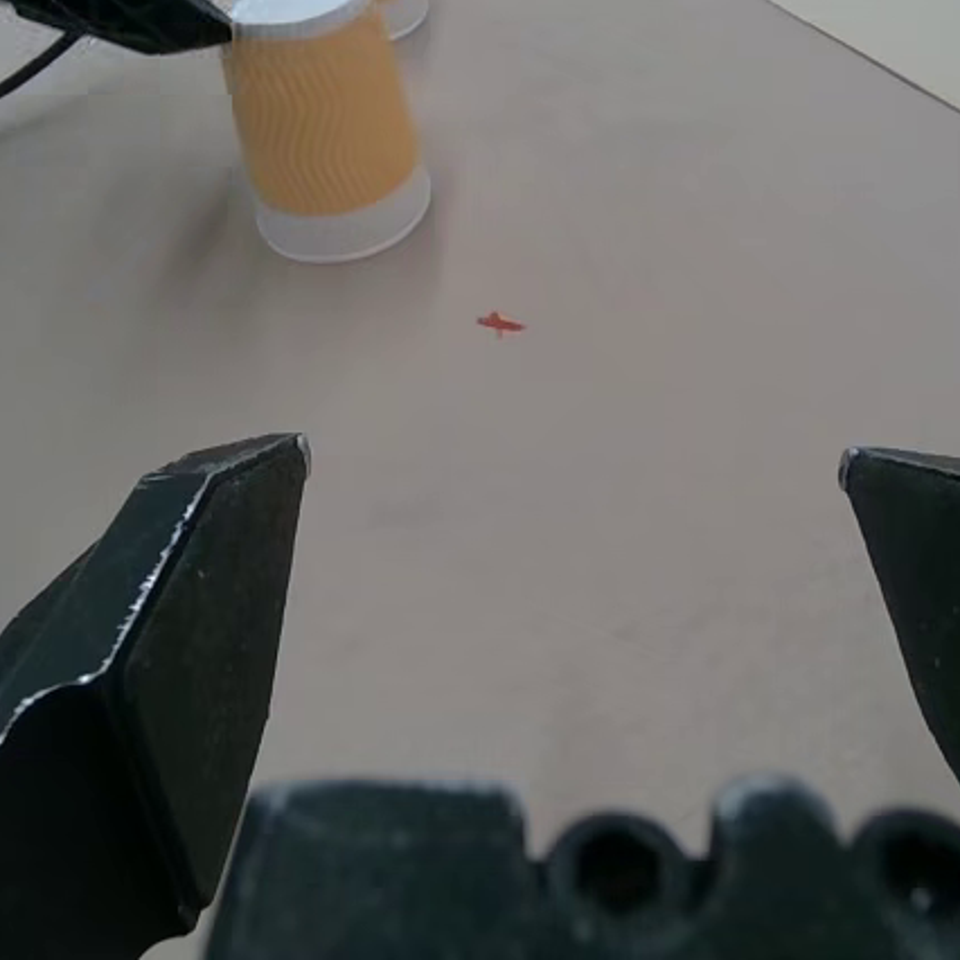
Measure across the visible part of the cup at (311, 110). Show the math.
True size ≈ 5.9 cm
Opposite edges: (238, 126), (404, 90)
Apparent size = √((404 - 238)² + (126 - 90)²) = 170 px
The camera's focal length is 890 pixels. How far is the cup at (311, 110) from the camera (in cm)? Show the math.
Depth = focal length × true size / apparent size = 890 × 5.9 / 170 = 30.9 cm
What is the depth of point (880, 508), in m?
0.096
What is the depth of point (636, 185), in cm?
36.4
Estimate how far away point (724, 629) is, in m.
0.233
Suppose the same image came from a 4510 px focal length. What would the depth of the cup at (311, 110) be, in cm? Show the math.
Depth = focal length × true size / apparent size = 4510 × 5.9 / 170 = 156.5 cm
